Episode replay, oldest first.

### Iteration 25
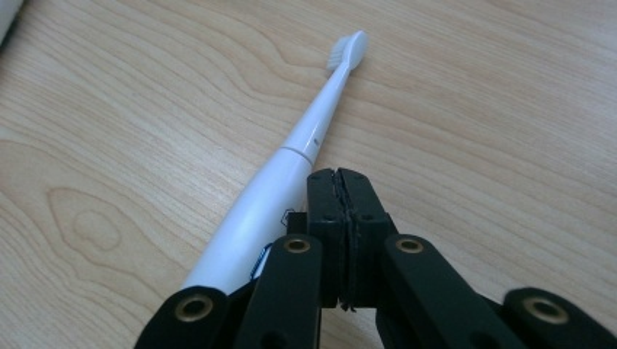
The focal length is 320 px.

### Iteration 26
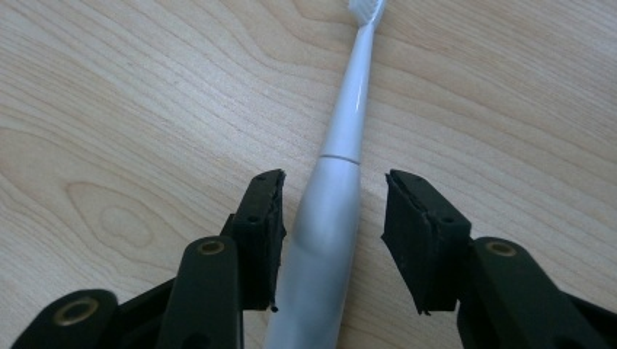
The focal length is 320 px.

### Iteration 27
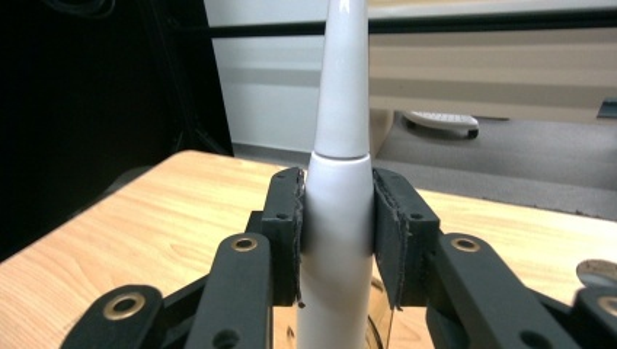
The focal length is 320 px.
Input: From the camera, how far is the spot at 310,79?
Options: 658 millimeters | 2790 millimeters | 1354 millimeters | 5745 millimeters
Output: 1354 millimeters
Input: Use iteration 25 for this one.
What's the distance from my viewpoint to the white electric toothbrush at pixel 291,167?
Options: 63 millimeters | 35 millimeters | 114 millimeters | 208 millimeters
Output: 114 millimeters
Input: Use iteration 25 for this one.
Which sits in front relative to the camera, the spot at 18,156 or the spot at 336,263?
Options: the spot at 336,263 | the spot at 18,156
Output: the spot at 336,263
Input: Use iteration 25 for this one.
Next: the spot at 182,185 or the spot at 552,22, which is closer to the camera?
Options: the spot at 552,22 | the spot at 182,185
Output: the spot at 182,185
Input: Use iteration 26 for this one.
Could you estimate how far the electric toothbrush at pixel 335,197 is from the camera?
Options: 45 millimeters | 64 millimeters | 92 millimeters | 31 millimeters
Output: 92 millimeters
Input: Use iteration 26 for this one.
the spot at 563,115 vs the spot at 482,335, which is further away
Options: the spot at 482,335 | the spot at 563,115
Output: the spot at 563,115
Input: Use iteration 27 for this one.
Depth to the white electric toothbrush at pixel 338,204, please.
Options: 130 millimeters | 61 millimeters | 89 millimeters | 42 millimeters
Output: 89 millimeters
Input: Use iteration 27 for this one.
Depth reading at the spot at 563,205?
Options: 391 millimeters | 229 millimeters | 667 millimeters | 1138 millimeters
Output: 1138 millimeters
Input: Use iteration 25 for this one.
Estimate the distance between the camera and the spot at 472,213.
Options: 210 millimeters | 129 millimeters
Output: 129 millimeters
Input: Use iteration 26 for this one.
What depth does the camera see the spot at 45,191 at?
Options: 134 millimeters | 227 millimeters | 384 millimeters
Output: 134 millimeters
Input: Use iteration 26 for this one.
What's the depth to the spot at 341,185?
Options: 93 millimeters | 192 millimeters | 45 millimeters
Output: 93 millimeters
